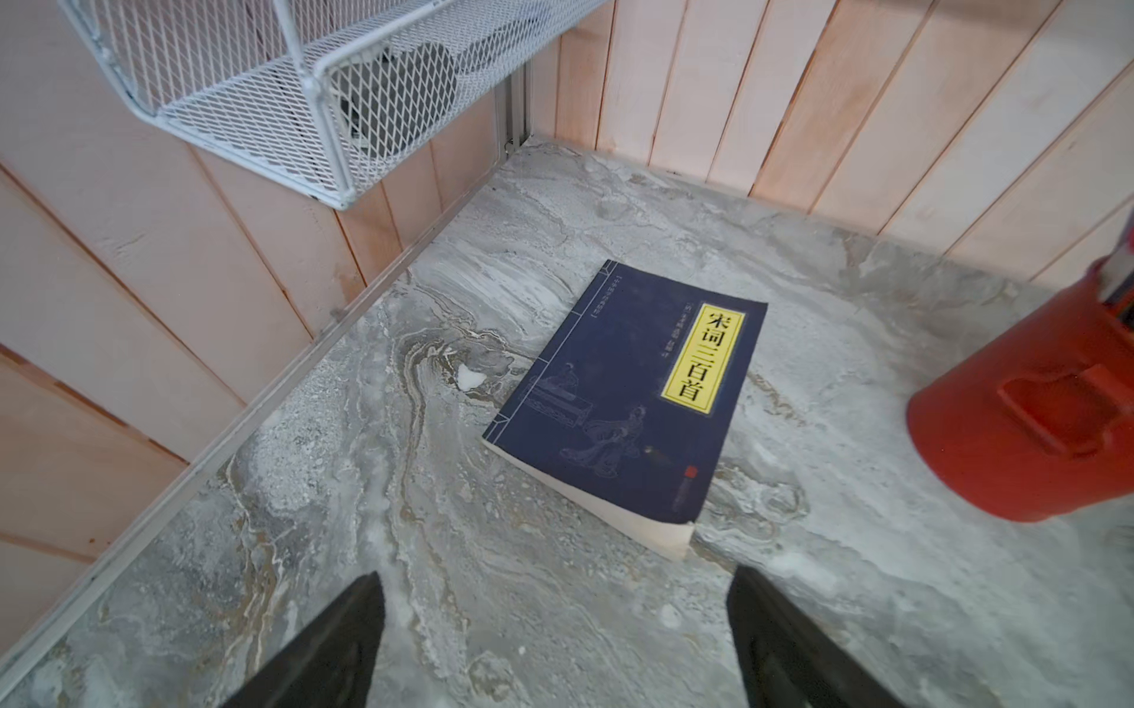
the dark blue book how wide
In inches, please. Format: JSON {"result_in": 5.0}
